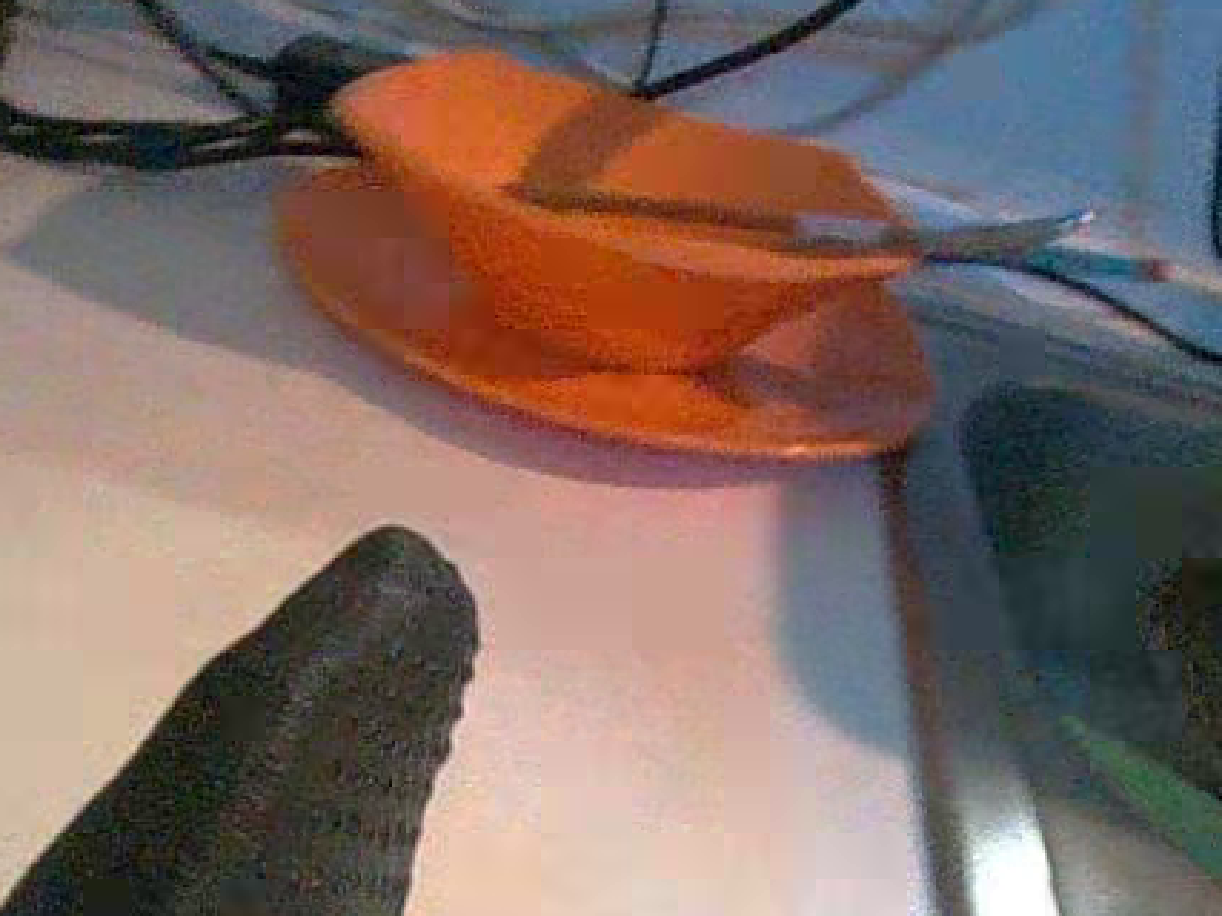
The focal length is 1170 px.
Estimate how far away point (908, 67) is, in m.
0.532
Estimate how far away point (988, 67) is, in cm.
53.0
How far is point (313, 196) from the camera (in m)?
0.386
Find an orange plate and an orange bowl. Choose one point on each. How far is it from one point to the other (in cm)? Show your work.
Orange plate: at (834, 385), depth ≈ 40.4 cm
Orange bowl: at (631, 319), depth ≈ 33.8 cm
Difference in the image plane ≈ 6.6 cm
Depth difference = 40.4 - 33.8 = 6.6 cm
Straight-line distance = sqrt(difference in the image plane^2 + depth difference^2) = sqrt(6.6^2 + 6.6^2) = 9.3 cm
